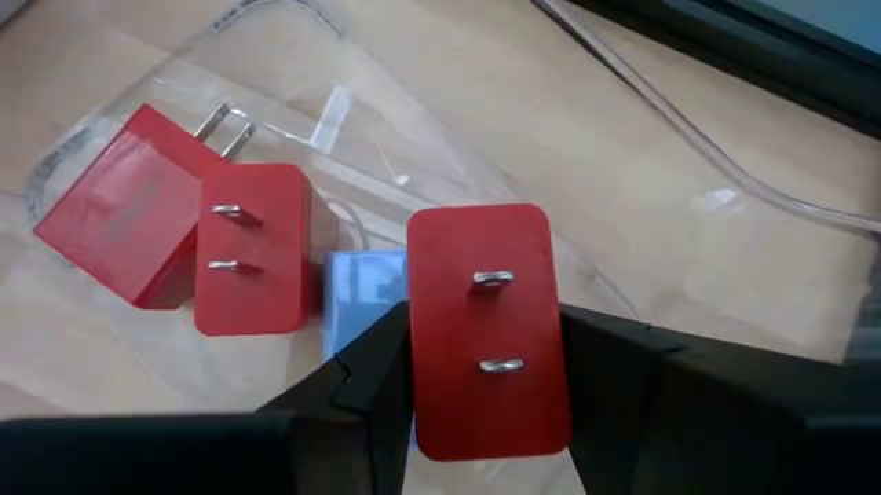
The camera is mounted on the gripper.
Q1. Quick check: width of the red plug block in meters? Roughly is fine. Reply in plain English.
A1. Width-wise, the red plug block comes in at 0.03 m.

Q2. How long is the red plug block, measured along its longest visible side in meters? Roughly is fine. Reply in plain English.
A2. Along its longest axis, the red plug block measures 0.05 m.

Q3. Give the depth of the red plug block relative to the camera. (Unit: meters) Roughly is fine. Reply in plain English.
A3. The red plug block has a depth from the camera of 0.08 m.

